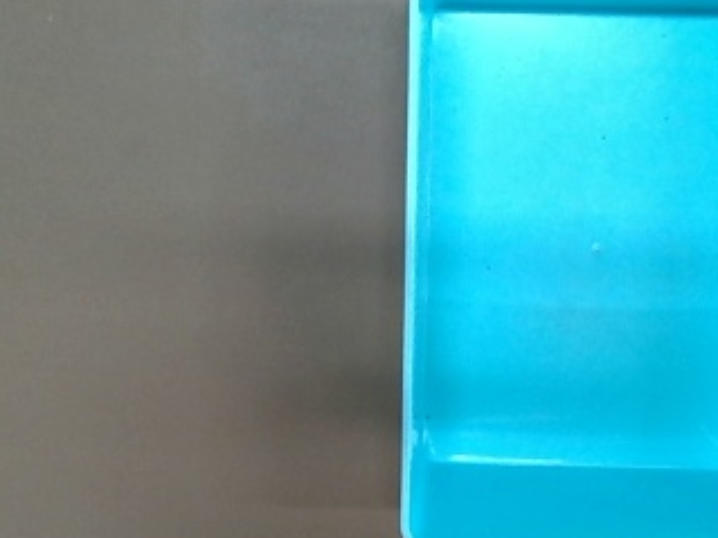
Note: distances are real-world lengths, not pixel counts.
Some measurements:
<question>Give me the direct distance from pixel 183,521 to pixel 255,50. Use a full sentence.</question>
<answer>Measured in 3D, the distance from pixel 183,521 to pixel 255,50 is 0.323 metres.</answer>
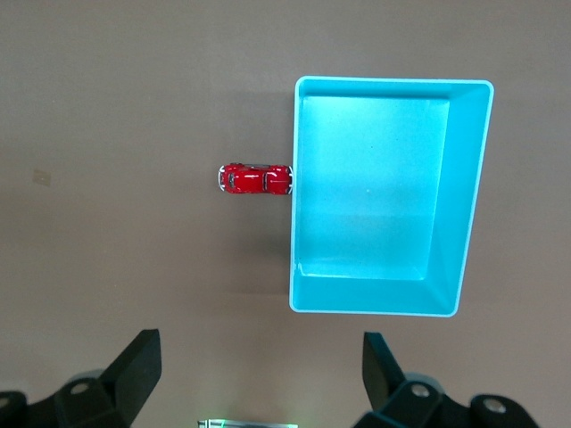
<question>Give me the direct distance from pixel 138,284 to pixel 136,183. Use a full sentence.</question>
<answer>Measured in 3D, the distance from pixel 138,284 to pixel 136,183 is 0.181 metres.</answer>
